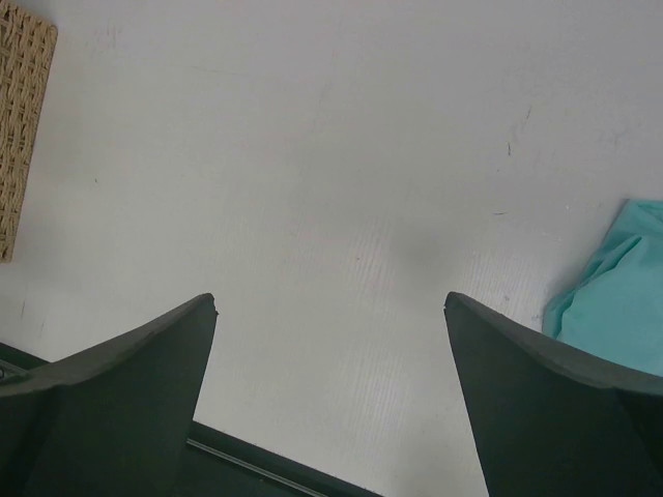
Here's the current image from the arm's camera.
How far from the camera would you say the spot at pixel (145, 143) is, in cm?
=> 53.6 centimetres from the camera.
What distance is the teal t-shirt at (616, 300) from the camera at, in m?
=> I'd say 0.360 metres.
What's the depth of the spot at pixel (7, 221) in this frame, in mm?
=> Estimated at 568 millimetres.
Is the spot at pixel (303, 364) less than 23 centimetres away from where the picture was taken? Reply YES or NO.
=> NO
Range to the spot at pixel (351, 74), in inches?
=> Estimated at 18.4 inches.
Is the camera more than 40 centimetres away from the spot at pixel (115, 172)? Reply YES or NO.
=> YES
